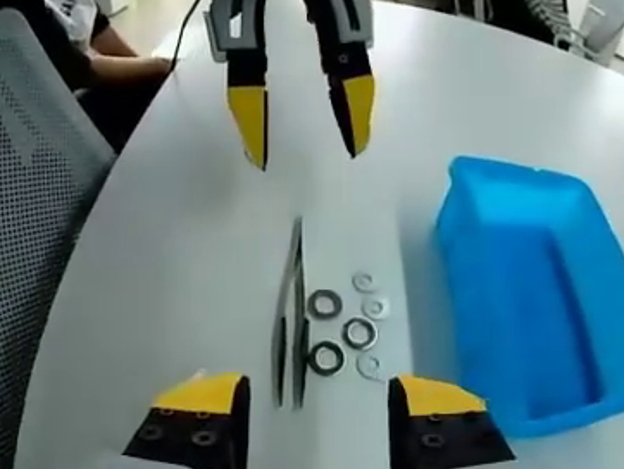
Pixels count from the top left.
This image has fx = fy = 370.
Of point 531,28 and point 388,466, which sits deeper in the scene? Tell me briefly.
The more distant is point 531,28.
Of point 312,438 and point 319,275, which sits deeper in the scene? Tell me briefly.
The more distant is point 319,275.
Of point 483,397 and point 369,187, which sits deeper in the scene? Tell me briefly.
The more distant is point 369,187.
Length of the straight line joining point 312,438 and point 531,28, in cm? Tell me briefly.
roughly 231.5 cm
